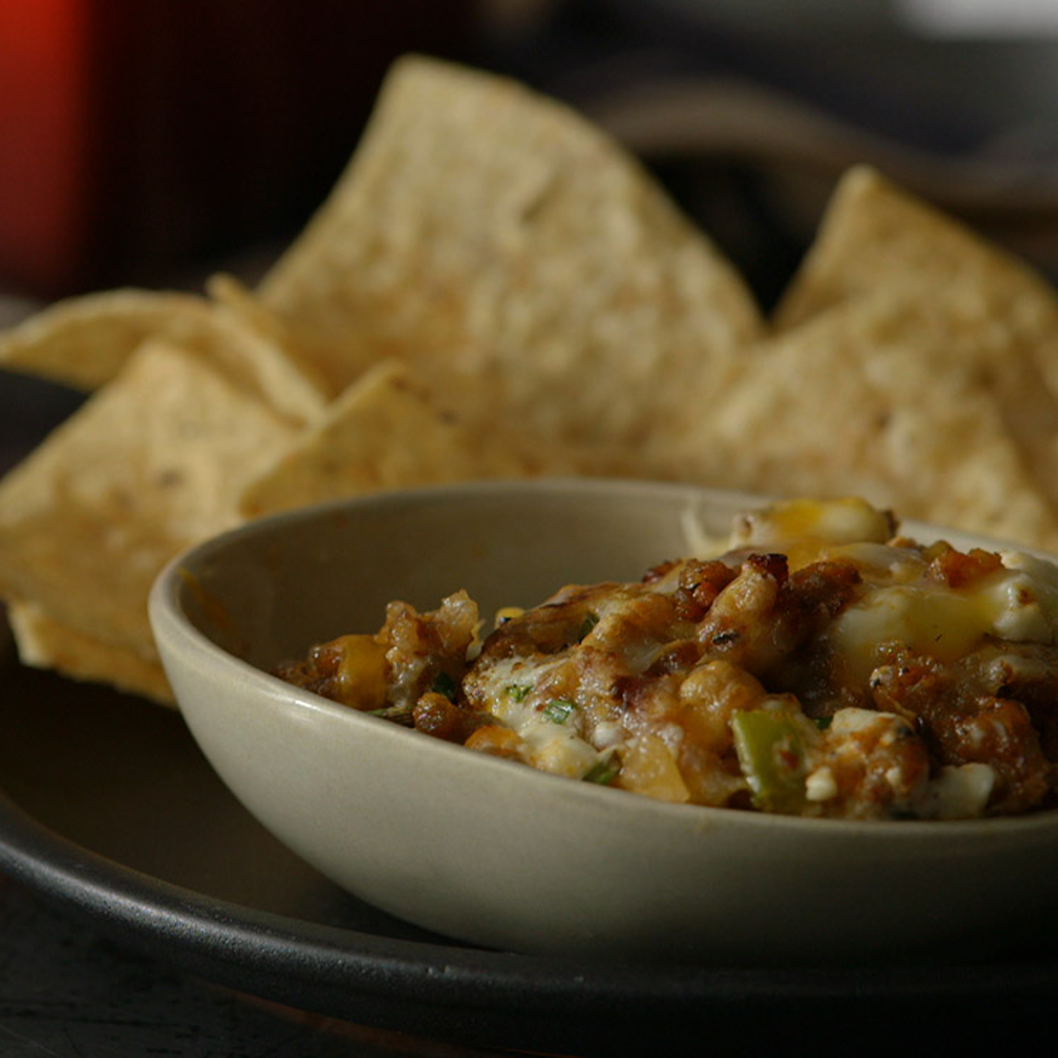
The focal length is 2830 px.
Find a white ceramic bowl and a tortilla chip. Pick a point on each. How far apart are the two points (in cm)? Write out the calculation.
White ceramic bowl: at (593, 834), depth ≈ 28.5 cm
Tortilla chip: at (508, 265), depth ≈ 48.3 cm
Offset in the image plane ≈ 7.7 cm
Depth offset = 48.3 - 28.5 = 19.8 cm
Straight-line distance = sqrt(offset in the image plane^2 + depth offset^2) = sqrt(7.7^2 + 19.8^2) = 21.2 cm
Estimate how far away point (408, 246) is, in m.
0.492
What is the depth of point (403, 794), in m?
0.296
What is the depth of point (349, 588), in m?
0.368
